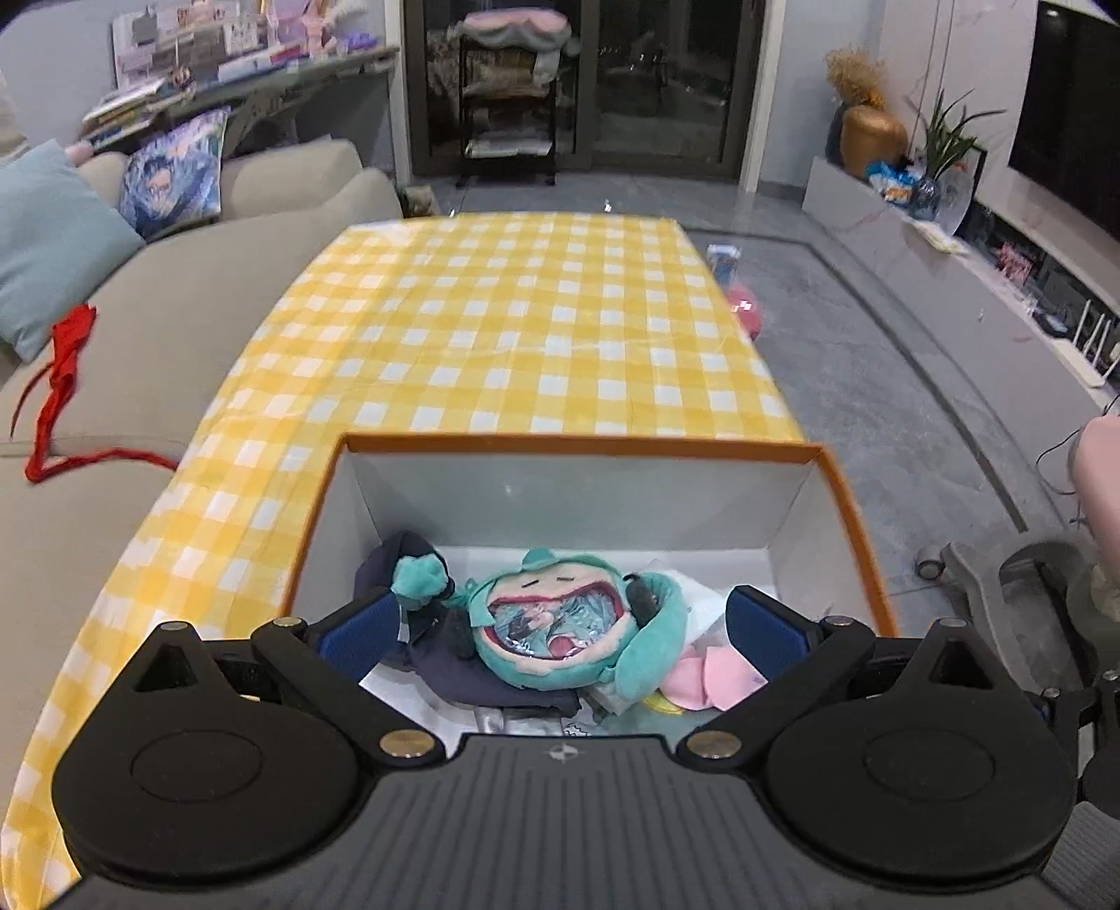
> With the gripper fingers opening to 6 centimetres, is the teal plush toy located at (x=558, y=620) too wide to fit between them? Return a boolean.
True
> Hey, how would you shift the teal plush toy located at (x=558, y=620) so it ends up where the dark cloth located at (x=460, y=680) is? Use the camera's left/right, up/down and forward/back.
Left 5.3 centimetres, down 3.3 centimetres, back 1.3 centimetres.
